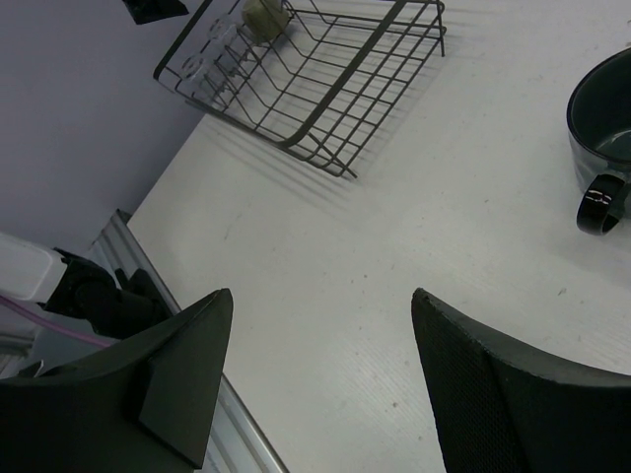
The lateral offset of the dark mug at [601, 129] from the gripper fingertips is 8.3 inches right.
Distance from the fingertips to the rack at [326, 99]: 9.9 inches.
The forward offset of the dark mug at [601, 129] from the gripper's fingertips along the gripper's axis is 6.7 inches.
